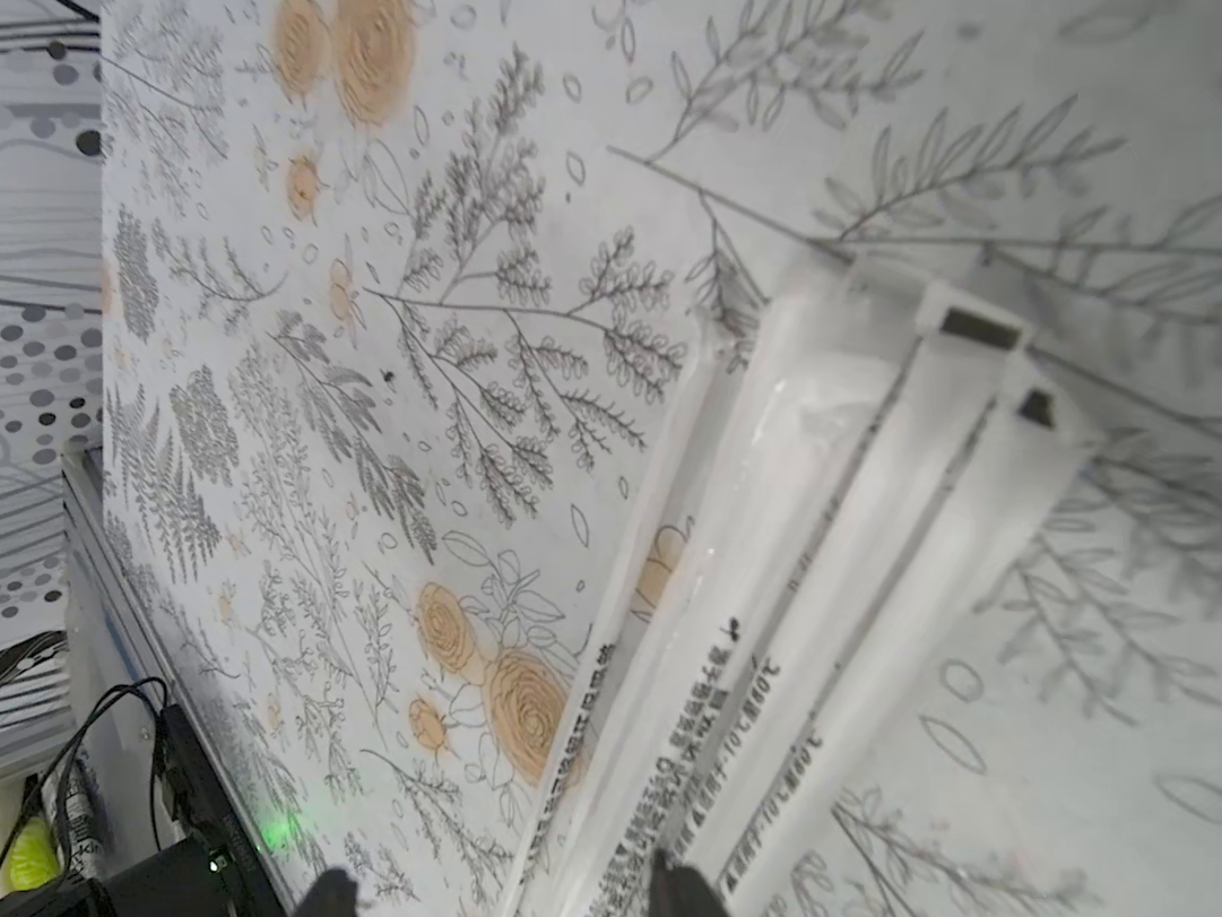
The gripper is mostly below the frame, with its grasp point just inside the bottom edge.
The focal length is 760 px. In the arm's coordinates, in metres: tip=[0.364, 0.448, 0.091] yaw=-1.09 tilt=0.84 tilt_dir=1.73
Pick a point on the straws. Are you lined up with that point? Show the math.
Straws: at (783, 562)
Going straight down, the gripper lands at: (797, 697)
Gap right in the picture ≈ -0.004 m
Gap up in the picture ≈ 0.025 m
Picture right, in the arm's axes = (cos(yaw), sin(yaw)) = (cos(-1.09), sin(-1.09)) = (0.462, -0.887)
Picture up, in the arm's axes = (-sin(yaw), cos(yaw)) = (0.887, 0.462)
Move = gap right × picture right + gap up × picture up = -0.004 × (0.462, -0.887) + 0.025 × (0.887, 0.462) = (0.020, 0.015) m
Goal = tip + move = (0.364, 0.448) + (0.020, 0.015) = (0.384, 0.463) m
Distance to move = √(0.020² + 0.015²) = 0.025 m
Lined up (within 0.02 m)? 0.025 ≥ 0.02, so no
